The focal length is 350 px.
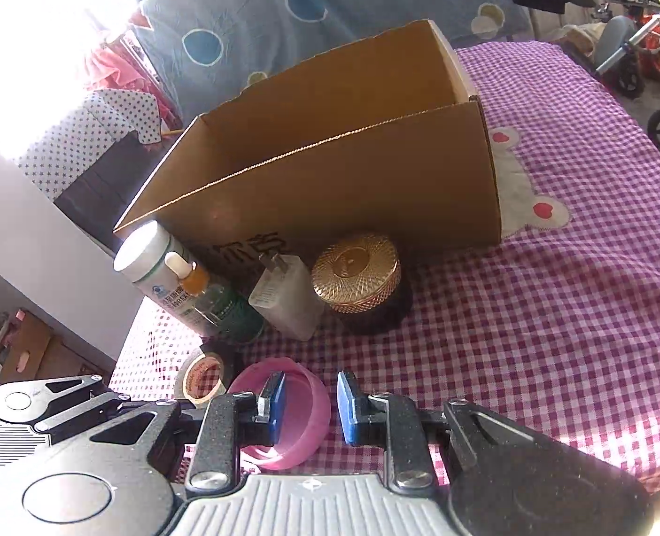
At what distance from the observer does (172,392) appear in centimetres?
26.7

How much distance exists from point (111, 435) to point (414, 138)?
6.71 inches

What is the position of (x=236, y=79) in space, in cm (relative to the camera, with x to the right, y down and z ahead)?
(-42.9, -90.4, 145.9)

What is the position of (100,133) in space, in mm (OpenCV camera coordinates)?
(-785, -488, 969)

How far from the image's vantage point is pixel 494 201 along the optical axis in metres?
0.186

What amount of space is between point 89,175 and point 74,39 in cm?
125.0

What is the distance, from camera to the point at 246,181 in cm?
20.0

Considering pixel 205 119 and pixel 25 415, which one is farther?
pixel 205 119

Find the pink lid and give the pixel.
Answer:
[286, 421]

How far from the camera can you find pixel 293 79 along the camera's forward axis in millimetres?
340

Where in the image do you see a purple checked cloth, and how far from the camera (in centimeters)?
[549,303], 17.6 centimeters

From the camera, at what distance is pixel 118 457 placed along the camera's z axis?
0.056 meters

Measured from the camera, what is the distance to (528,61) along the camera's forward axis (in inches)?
13.52

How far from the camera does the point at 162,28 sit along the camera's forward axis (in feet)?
4.083

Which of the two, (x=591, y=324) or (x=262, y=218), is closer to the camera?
(x=591, y=324)

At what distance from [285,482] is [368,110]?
1.210 feet

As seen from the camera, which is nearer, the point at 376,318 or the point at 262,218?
the point at 376,318

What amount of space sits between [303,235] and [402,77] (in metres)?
0.213

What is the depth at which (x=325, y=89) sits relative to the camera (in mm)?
343
